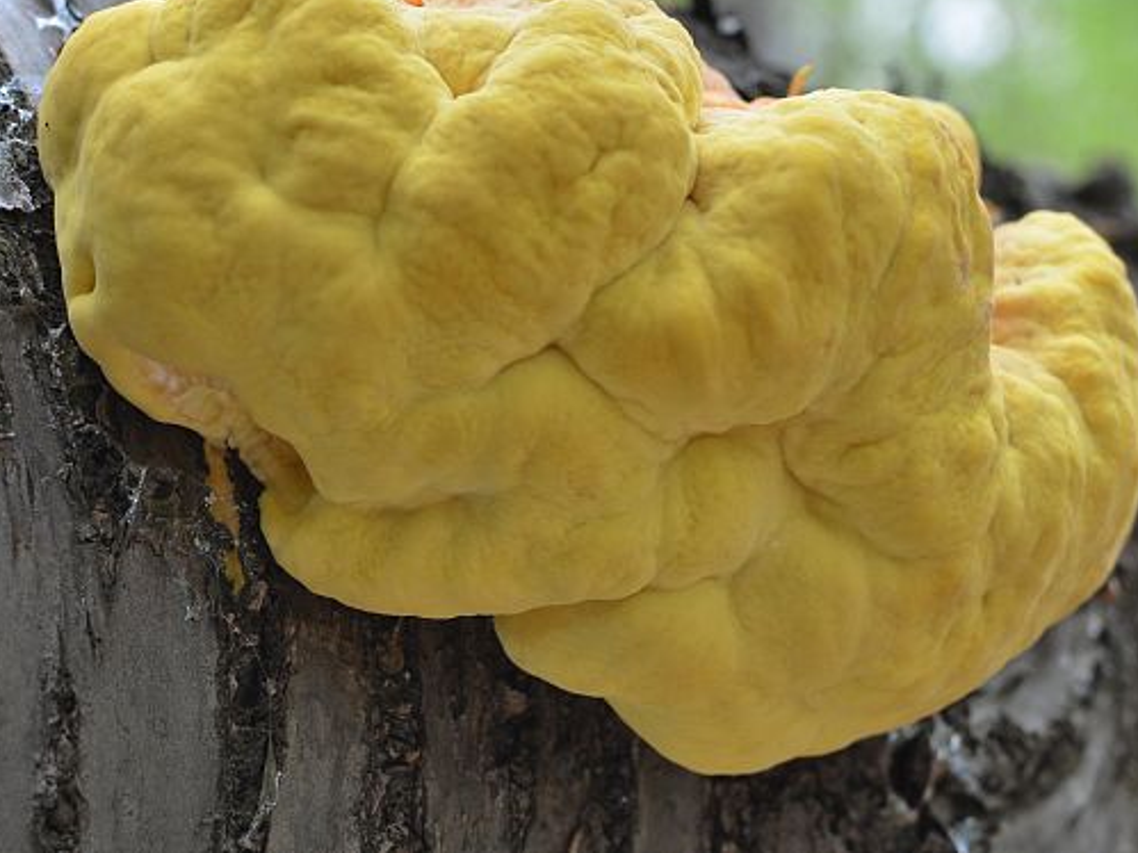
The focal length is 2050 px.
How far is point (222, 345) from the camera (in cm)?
35.5
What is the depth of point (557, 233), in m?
0.358
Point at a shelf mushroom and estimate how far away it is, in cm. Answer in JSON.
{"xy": [596, 325], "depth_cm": 36.6}
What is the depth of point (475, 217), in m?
0.352
